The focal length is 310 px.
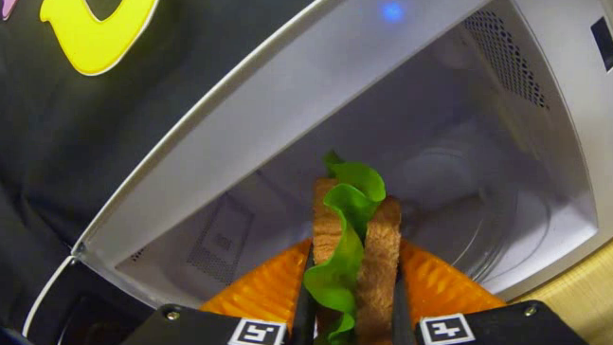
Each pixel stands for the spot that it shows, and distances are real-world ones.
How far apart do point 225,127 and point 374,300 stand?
0.287 ft

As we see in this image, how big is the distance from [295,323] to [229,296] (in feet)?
0.088

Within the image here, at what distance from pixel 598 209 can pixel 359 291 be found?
6.21 inches

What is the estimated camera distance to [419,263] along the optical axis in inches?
4.63

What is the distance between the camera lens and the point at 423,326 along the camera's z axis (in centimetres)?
7.0

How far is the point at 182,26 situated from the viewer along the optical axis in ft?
1.269

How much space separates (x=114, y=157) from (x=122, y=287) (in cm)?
45.2

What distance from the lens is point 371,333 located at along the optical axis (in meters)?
0.099

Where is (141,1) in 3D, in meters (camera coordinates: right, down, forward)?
(-0.278, -0.282, 0.360)

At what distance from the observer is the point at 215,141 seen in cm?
9.7

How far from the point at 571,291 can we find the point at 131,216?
0.896 feet

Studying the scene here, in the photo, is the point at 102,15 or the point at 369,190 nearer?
the point at 369,190

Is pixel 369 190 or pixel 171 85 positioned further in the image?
pixel 171 85

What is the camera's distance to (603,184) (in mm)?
111

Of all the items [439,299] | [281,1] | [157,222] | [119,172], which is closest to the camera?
[439,299]

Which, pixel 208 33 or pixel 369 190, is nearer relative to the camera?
pixel 369 190

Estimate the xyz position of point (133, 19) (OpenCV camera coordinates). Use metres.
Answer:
(-0.294, -0.254, 0.375)

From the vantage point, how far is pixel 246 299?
9.9 cm

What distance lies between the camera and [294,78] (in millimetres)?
82

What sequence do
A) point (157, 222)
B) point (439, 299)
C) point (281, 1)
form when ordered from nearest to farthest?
point (439, 299)
point (157, 222)
point (281, 1)

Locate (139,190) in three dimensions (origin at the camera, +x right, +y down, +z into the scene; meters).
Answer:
(-0.070, 0.012, 0.115)

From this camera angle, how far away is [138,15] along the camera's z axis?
0.372 metres

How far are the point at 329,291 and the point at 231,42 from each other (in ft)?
1.329
